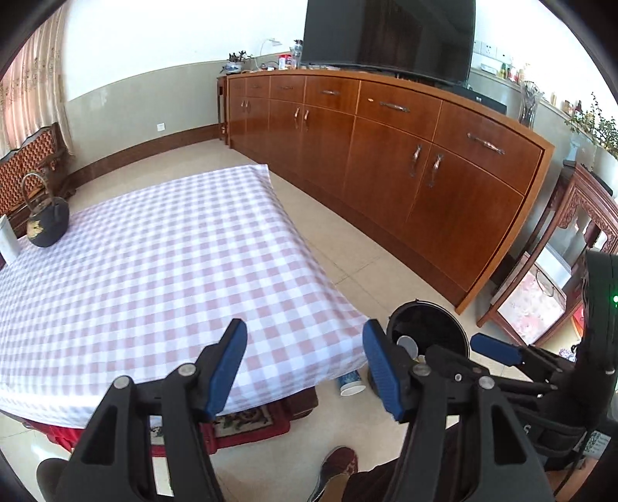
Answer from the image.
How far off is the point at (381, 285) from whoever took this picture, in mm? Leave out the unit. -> 919
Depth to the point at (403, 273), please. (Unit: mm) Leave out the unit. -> 980
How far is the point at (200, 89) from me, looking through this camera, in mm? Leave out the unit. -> 1850
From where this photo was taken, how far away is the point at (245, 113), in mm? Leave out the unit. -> 1588
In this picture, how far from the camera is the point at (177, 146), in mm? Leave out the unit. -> 2142
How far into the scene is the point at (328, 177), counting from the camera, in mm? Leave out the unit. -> 1183
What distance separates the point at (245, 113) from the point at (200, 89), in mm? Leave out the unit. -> 959
